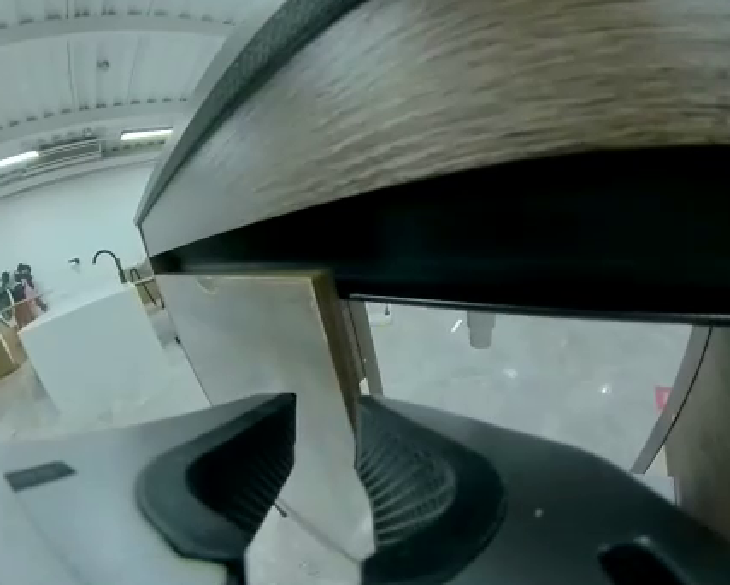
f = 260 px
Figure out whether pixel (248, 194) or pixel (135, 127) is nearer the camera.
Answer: pixel (248, 194)
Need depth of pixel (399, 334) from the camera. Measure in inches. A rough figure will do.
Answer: 53
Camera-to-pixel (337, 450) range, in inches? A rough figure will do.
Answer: 6
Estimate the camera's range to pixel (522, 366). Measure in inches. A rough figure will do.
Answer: 36
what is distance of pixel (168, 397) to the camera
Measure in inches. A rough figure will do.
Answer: 43
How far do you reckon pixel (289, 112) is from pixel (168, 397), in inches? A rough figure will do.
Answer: 61
